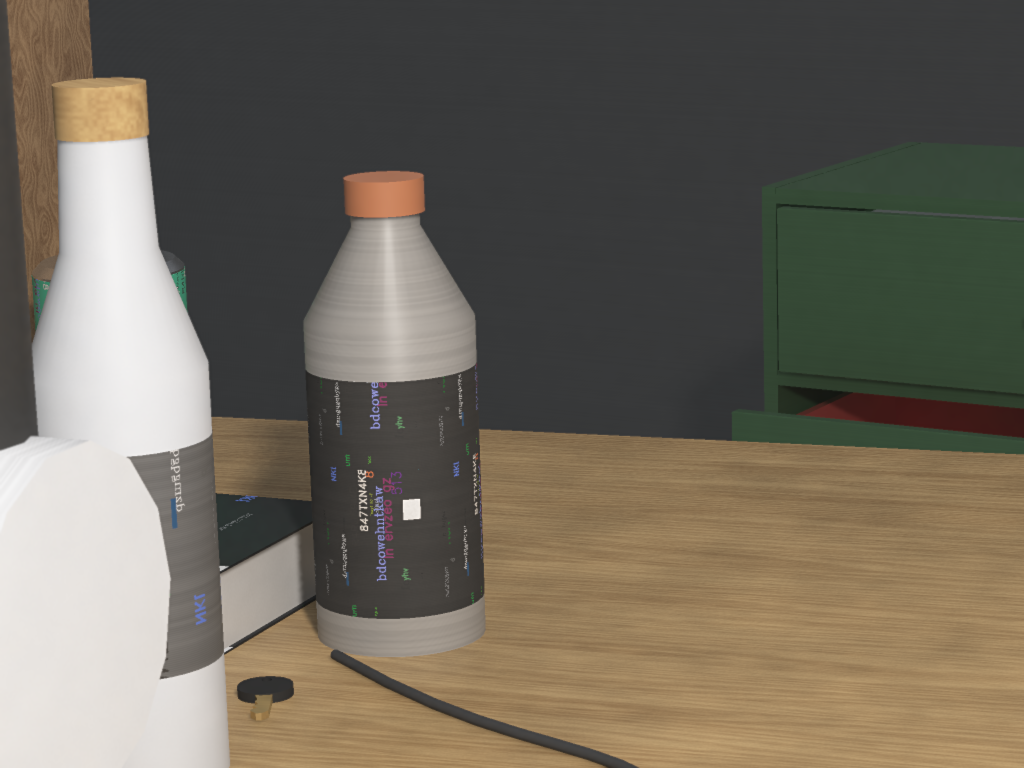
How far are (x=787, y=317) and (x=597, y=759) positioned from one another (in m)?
1.622

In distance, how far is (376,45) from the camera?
4.985m

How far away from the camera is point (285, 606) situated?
1.128m

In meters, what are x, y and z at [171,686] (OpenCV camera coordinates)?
(-0.111, 0.098, 0.925)

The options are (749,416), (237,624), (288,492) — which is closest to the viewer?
(237,624)

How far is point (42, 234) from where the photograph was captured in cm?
133.4

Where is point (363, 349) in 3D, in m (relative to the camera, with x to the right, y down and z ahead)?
(-0.055, -0.013, 1.046)

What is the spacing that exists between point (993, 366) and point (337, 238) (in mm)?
2773

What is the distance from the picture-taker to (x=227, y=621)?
1.084m

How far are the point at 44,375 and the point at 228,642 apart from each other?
0.684ft

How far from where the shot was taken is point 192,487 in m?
0.920

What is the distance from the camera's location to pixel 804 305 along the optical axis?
2532mm

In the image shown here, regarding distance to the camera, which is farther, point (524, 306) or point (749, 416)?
point (524, 306)

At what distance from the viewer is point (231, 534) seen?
3.688 ft

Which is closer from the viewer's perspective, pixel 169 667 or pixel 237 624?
pixel 169 667

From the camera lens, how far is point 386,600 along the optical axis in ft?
3.496

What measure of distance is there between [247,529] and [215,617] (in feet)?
0.633
